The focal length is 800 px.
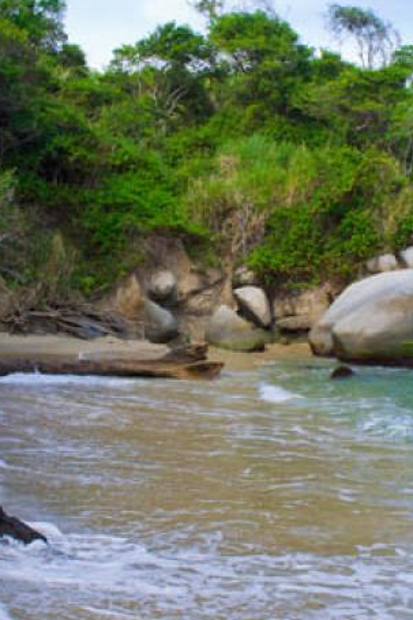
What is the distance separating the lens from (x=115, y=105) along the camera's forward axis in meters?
25.5

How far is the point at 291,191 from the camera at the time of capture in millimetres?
23459

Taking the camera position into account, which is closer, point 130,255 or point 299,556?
point 299,556

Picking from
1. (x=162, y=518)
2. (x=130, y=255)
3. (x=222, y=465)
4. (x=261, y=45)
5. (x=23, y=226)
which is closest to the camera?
(x=162, y=518)

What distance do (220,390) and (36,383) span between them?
9.28ft

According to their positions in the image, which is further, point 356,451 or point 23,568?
point 356,451

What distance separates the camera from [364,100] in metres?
25.6

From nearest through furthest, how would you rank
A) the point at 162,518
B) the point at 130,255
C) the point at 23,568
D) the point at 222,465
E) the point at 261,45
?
the point at 23,568, the point at 162,518, the point at 222,465, the point at 130,255, the point at 261,45

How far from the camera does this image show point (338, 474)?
661 centimetres

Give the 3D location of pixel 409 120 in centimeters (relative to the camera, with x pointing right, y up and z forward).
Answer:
(610, 569, 2423)

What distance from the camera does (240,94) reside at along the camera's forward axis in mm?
28770

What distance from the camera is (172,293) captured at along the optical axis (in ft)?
73.5

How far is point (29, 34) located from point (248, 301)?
12381 millimetres

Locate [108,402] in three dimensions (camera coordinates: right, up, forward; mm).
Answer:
(-1289, -1216, 10551)

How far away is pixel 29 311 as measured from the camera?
62.1 ft

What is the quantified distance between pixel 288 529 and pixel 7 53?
18000 mm

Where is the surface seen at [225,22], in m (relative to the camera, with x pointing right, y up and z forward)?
(0.72, 10.86, 30.28)

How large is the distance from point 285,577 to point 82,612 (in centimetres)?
112

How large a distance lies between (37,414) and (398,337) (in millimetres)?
9729

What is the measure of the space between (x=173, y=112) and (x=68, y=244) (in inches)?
414

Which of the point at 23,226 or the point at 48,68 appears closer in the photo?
the point at 23,226

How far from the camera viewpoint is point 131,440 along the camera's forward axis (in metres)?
7.78

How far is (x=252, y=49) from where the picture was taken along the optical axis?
29.3 meters
